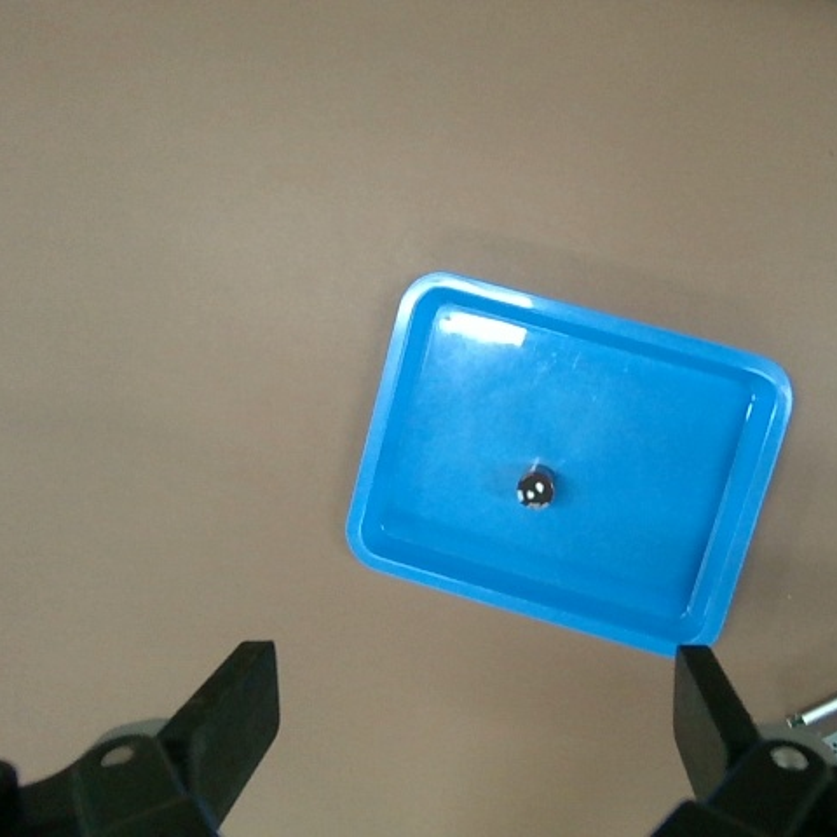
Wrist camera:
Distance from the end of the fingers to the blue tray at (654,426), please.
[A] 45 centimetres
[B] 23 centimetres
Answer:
[A]
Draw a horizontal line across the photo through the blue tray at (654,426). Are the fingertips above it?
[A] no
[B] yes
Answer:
[A]
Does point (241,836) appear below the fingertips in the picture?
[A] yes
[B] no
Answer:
[A]
